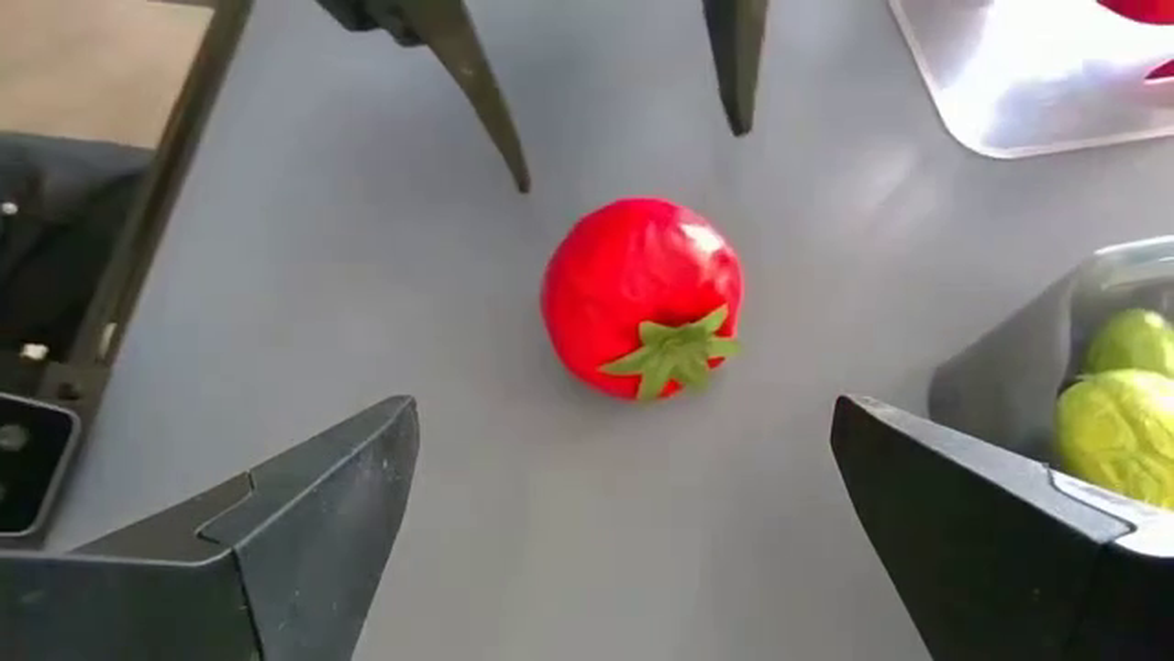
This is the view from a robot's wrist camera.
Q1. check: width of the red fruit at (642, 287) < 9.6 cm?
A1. Yep

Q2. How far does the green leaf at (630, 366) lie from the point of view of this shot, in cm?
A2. 19.2 cm

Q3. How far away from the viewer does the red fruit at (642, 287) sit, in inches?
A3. 7.3 in

